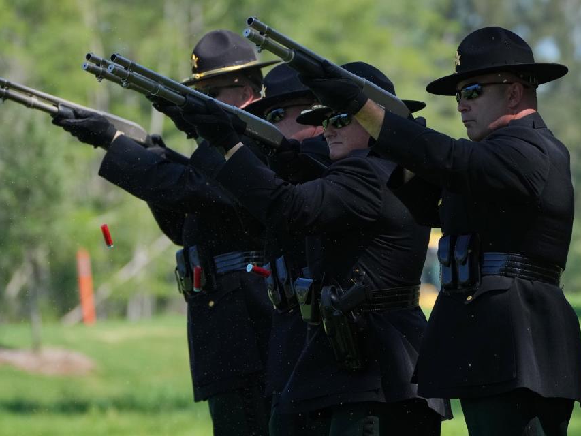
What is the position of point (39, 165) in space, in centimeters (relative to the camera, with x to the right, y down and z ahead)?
(-465, -97, 4614)

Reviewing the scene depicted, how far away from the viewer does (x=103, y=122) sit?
44.7 feet

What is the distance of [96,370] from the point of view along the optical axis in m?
36.7

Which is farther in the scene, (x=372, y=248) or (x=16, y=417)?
(x=16, y=417)

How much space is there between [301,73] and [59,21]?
2255 inches

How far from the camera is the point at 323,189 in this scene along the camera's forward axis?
9797 mm

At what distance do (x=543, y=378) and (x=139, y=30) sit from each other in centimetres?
6384

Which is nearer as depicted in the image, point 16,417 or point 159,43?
point 16,417

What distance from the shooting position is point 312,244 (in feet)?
35.0

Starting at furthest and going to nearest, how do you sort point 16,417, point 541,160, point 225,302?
point 16,417
point 225,302
point 541,160

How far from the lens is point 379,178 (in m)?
10.0

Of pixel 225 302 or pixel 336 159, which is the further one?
pixel 225 302

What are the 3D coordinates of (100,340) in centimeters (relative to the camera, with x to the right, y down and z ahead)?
(-318, 206, 4165)

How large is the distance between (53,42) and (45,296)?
781 cm

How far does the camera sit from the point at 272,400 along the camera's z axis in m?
11.6

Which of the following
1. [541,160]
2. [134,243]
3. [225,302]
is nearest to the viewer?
[541,160]

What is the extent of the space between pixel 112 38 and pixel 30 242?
1035 inches

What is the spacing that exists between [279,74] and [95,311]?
6454cm

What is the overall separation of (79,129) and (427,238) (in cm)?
348

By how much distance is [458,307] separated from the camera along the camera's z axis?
911 centimetres

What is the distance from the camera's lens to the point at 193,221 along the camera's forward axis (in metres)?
13.5

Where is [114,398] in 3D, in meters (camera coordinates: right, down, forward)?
(-2.12, 2.18, 30.02)

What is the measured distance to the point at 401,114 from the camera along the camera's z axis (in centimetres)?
952
